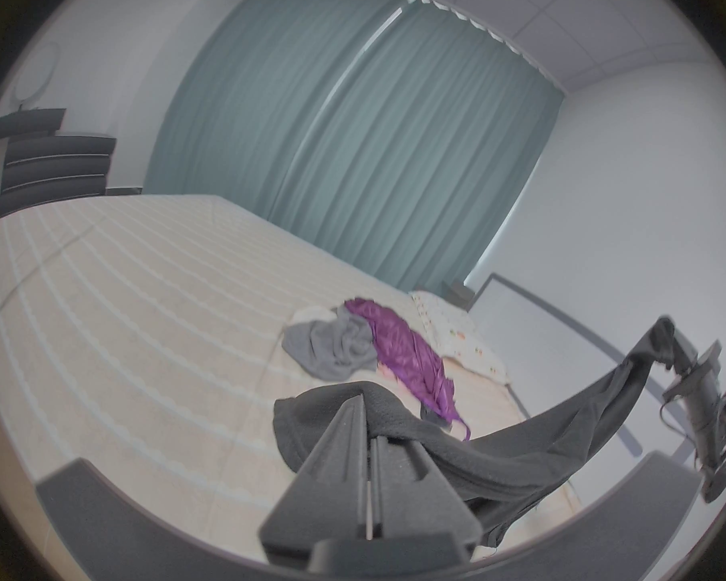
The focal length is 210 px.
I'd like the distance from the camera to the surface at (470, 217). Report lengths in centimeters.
Around 151.5 cm
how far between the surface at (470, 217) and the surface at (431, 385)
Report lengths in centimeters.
Around 148.5 cm
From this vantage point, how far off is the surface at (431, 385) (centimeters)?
Around 51.0 cm
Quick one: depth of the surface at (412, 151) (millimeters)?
Around 1357 mm
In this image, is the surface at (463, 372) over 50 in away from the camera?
Nope
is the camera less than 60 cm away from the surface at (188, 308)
Yep
